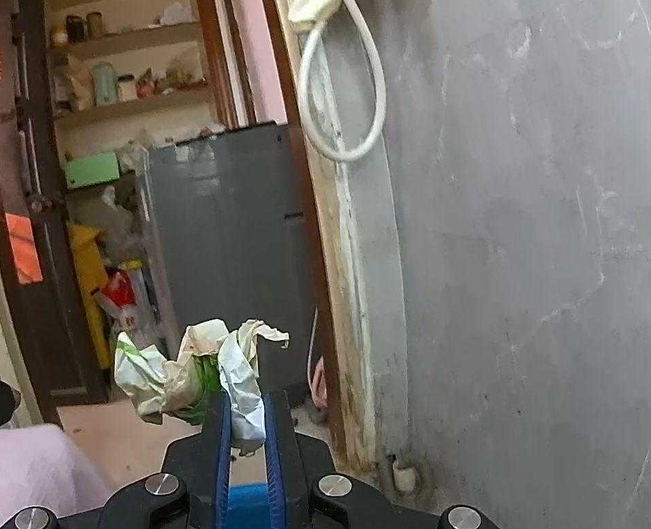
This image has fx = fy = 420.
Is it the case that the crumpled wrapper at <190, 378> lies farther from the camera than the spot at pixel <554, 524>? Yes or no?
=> No
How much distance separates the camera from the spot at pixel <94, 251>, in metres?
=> Approximately 1.481 metres
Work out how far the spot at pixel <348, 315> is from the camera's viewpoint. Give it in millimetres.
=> Approximately 882 millimetres
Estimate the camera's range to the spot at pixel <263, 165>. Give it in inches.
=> Approximately 45.4 inches
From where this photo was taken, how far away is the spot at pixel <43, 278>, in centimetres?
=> Approximately 127.8 centimetres
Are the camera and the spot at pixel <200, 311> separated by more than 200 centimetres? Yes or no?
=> No
